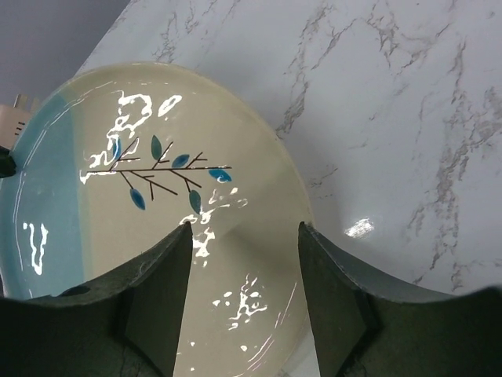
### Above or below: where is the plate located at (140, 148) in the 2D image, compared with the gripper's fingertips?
above

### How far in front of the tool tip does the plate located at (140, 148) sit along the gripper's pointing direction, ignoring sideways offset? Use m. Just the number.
0.053

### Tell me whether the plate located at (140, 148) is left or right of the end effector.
left

